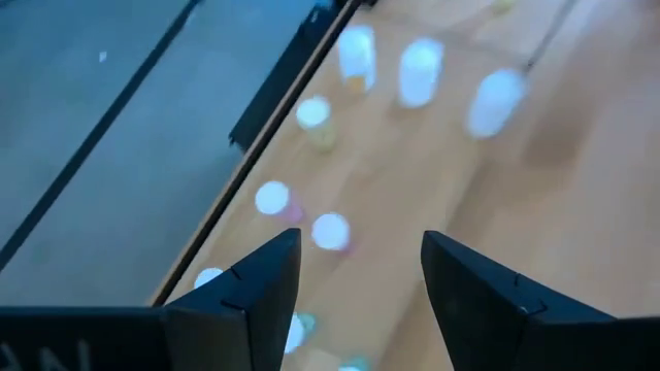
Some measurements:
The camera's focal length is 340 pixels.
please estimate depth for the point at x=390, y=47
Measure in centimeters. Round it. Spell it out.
thirty-six centimetres
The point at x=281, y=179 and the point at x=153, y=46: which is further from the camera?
the point at x=153, y=46
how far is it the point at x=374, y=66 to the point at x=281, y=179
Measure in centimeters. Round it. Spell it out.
fifteen centimetres
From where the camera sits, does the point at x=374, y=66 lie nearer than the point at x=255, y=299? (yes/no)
no
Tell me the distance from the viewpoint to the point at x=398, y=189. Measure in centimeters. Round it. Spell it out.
thirty-one centimetres
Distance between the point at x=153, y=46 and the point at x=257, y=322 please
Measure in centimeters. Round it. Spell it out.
one hundred ninety-four centimetres
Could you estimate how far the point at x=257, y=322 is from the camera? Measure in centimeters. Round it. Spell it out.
six centimetres
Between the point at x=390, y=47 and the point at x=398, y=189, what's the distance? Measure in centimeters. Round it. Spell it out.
sixteen centimetres
